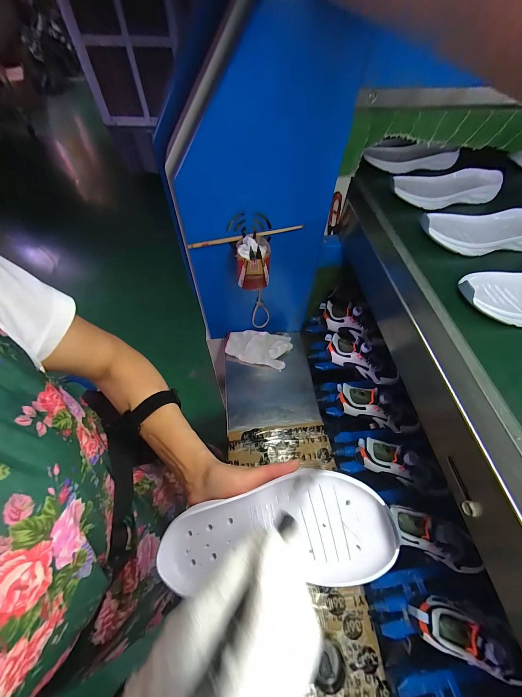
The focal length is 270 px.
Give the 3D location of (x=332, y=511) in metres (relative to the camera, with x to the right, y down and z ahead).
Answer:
(0.067, 0.153, 0.250)

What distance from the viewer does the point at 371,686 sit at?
0.430 m

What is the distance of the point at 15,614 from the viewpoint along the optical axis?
16.1 cm

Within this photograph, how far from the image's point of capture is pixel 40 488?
179 mm

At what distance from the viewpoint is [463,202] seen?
20.13 inches

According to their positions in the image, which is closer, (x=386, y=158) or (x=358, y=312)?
(x=386, y=158)

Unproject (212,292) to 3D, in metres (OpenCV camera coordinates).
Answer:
(-0.137, -0.157, 0.746)

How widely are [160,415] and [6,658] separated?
0.692 feet

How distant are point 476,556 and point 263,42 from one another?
88.8 centimetres

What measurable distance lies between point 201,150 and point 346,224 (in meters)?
0.322

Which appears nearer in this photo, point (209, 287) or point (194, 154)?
point (194, 154)

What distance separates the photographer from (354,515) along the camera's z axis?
0.792 ft

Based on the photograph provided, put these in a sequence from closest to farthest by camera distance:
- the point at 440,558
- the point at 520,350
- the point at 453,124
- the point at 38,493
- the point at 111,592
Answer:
the point at 38,493
the point at 111,592
the point at 520,350
the point at 453,124
the point at 440,558

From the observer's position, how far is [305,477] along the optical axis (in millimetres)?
260

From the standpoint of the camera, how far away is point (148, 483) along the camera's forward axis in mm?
363

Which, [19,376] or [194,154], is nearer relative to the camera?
[19,376]

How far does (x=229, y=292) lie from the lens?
0.730 metres

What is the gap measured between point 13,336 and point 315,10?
0.461 m

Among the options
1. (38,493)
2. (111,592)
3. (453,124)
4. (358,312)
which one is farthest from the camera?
(358,312)

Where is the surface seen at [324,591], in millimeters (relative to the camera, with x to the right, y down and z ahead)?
(117, 449, 491)

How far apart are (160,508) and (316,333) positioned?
2.119 feet

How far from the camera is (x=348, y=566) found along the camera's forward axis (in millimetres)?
228

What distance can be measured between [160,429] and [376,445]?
0.476 metres
